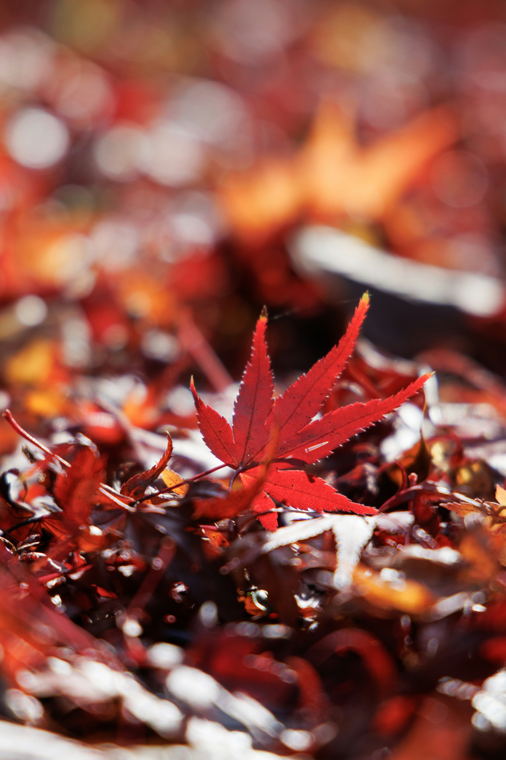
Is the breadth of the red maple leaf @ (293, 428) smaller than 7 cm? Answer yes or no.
yes
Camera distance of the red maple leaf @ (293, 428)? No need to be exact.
15 cm
